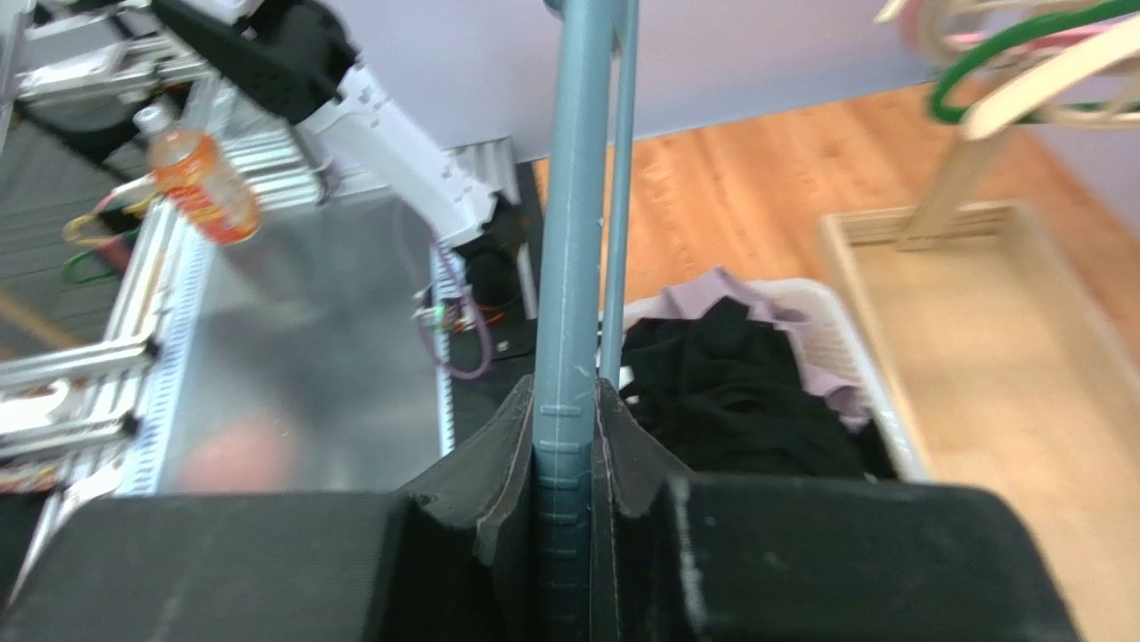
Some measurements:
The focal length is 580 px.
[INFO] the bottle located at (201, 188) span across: 3.6 inches
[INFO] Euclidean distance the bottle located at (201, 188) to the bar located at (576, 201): 32.5 inches
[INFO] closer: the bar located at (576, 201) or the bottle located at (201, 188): the bar
